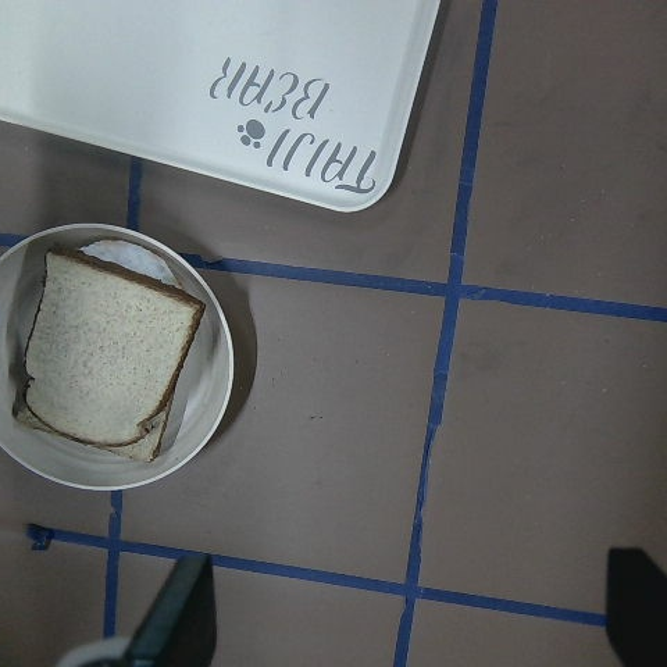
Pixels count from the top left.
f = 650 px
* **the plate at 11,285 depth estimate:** 48.3 centimeters
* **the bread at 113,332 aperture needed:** 11.3 centimeters
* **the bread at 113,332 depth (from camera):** 46.3 centimeters
